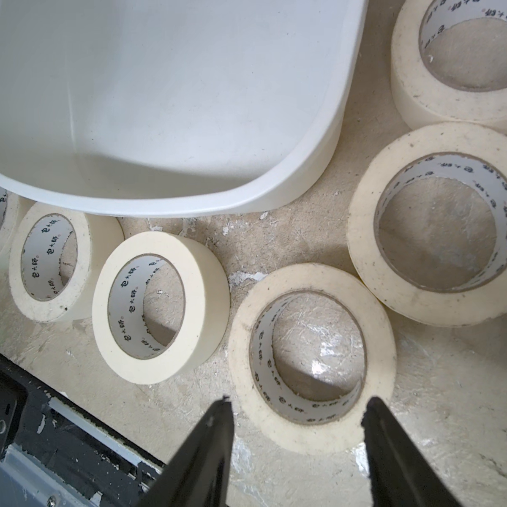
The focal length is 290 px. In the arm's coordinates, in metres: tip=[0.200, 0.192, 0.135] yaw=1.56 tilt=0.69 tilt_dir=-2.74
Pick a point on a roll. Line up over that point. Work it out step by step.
Roll: pixel (309, 426)
Going straight down, the gripper lands at: (348, 352)
Gap right in the image ≈ -0.021 m
Gap up in the image ≈ -0.039 m
Image right, in the arm's axes = (cos(yaw), sin(yaw)) = (cos(1.56), sin(1.56)) = (0.011, 1.000)
Image up, in the arm's axes = (-sin(yaw), cos(yaw)) = (-1.000, 0.011)
Move = gap right × image right + gap up × image up = -0.021 × (0.011, 1.000) + (-0.039) × (-1.000, 0.011) = (0.039, -0.021) m
Goal = tip + move = (0.200, 0.192) + (0.039, -0.021) = (0.239, 0.171) m
Length of the move = √(0.039² + (-0.021)²) = 0.044 m
Lined up before moving (within 0.02 m)? 0.044 ≥ 0.02, so no
